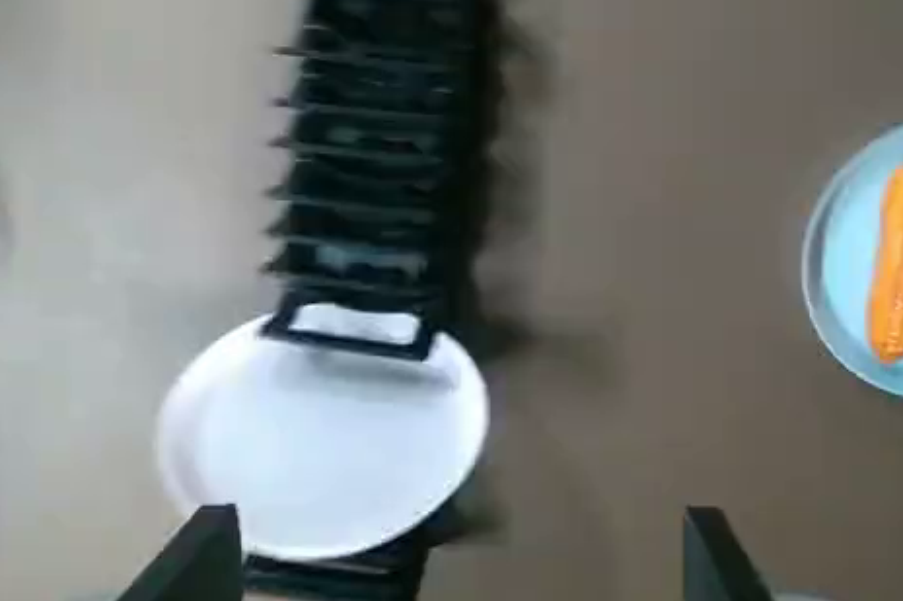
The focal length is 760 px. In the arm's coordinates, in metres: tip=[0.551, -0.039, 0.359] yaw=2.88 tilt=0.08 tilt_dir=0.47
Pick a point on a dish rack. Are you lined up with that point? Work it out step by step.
Dish rack: pixel (392, 100)
Spot straight below the gripper: (528, 242)
Offset right in the picture: about -0.082 m
Offset up in the picture: about 0.094 m
Picture right, in the arm's axes = (cos(yaw), sin(yaw)) = (cos(2.88), sin(2.88)) = (-0.966, 0.259)
Picture up, in the arm's axes = (-sin(yaw), cos(yaw)) = (-0.259, -0.966)
Move = offset right * picture right + offset up * picture up = -0.082 * (-0.966, 0.259) + 0.094 * (-0.259, -0.966) = (0.055, -0.112) m
New position = tip + move = (0.551, -0.039) + (0.055, -0.112) = (0.606, -0.151) m
Length of the move = sqrt(0.055^2 + (-0.112)^2) = 0.125 m
Lined up (within 0.02 m)? 0.125 >= 0.02, so no
